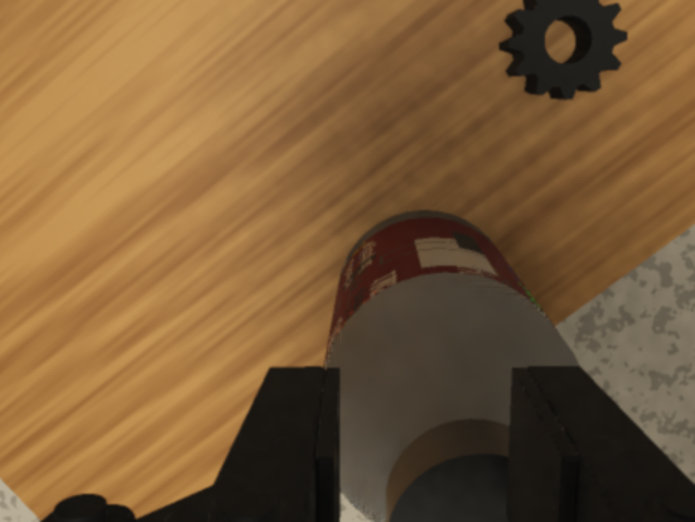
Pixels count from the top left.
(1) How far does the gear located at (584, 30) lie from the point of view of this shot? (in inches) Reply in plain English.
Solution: The distance between the lens and the gear located at (584, 30) is 9.4in.
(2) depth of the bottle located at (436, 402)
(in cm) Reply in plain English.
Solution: The camera is separated from the bottle located at (436, 402) by 14.5cm.
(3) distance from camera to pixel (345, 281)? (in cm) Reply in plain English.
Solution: From where the picture was taken, pixel (345, 281) is about 23.1cm away.
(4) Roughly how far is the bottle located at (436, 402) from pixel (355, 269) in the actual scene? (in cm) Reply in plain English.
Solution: The estimated distance from pixel (355, 269) to the bottle located at (436, 402) is 8.6cm.
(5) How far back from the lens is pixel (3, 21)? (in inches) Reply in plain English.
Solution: The estimated depth of pixel (3, 21) from the camera is 10.1in.
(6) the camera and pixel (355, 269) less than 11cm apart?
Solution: No
